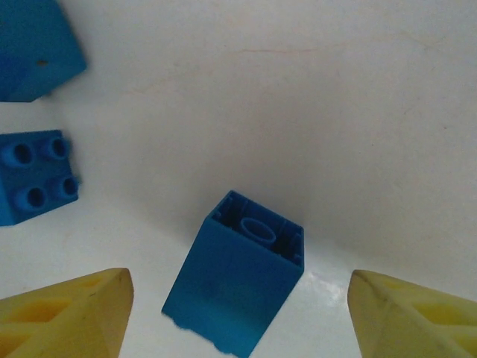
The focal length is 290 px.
Does dragging the blue brick at pixel x=40, y=52 rightward take it away from the middle of the image? -> No.
Which image half, right or left, should the arm drop a lid in so it is on the other side from the blue brick at pixel x=40, y=52? -> Right.
